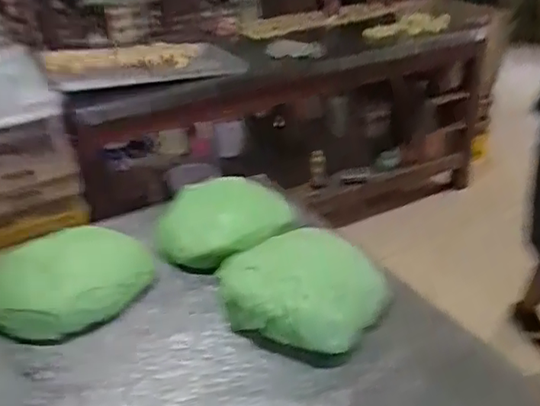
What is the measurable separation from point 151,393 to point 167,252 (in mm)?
357

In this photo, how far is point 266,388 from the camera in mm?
769

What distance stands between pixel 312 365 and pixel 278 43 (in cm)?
189.4

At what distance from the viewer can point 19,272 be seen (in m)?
1.060

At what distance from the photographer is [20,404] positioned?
0.769 m

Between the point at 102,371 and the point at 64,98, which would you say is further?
the point at 64,98

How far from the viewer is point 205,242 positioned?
1.074m

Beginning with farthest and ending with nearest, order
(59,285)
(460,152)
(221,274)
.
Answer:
1. (460,152)
2. (59,285)
3. (221,274)

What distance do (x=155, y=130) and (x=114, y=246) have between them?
95.6 centimetres

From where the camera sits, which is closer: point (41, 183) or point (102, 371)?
point (102, 371)

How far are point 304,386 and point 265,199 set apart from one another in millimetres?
427

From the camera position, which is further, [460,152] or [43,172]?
[460,152]

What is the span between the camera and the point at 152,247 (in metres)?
1.143

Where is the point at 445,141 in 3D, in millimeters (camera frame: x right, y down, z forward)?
(806, -282, 2615)

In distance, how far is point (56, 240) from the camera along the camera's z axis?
103.7 centimetres

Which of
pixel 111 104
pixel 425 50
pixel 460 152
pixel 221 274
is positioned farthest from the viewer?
pixel 460 152

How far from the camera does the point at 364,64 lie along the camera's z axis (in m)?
2.457

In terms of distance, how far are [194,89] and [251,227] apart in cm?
100.6

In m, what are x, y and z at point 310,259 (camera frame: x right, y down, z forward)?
(0.060, 0.086, 0.860)

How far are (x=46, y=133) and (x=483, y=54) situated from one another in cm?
195.9

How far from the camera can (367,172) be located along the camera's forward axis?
8.316 ft

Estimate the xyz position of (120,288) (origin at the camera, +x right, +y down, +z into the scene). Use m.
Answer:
(-0.240, 0.138, 0.914)

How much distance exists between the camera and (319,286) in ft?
2.766
